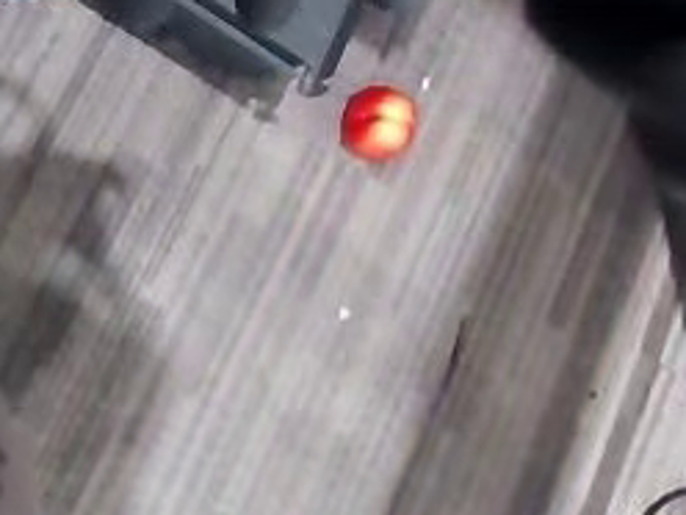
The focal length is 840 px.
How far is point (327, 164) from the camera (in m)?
0.706
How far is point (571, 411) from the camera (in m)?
0.817
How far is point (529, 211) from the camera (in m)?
0.793
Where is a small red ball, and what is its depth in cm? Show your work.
Pixel: (380, 123)
Edge pixels: (341, 124), (416, 124)
Size in the image = 416 - 341 = 75 px
Real size ≈ 5.9 cm
Depth = focal length · real size / size in the image = 840 · 5.9 / 75 = 66.1 cm
